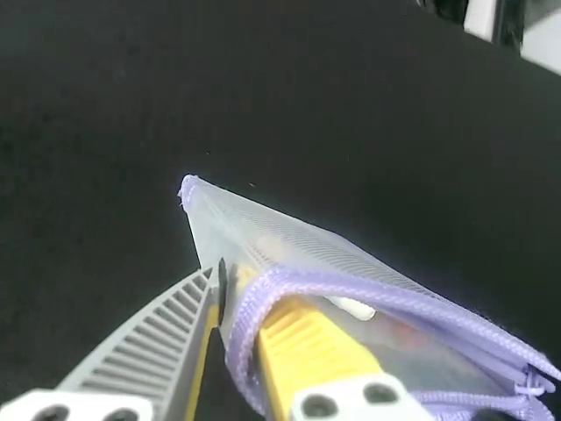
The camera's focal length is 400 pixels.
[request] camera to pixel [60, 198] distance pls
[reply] 12.0 in or so.
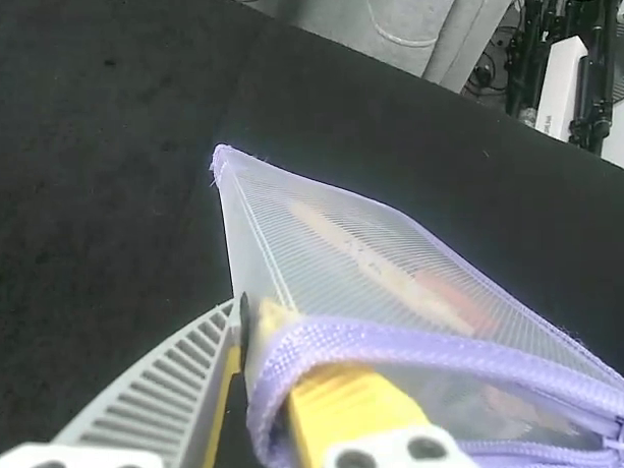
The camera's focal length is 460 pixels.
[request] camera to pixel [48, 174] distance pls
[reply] 11.3 in or so.
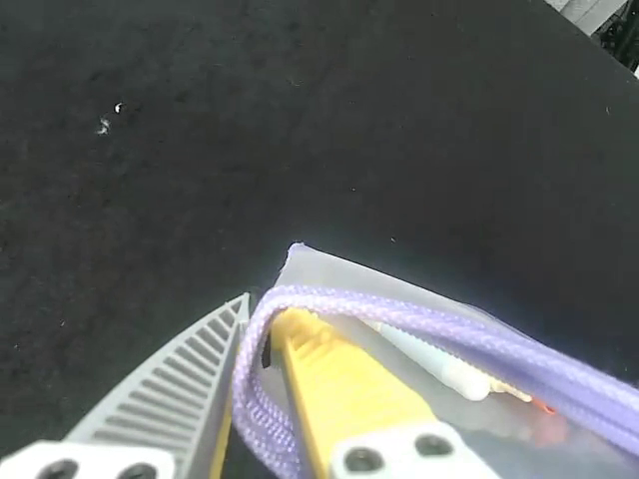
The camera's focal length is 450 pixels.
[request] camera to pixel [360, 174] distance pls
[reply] 12.2 in or so.
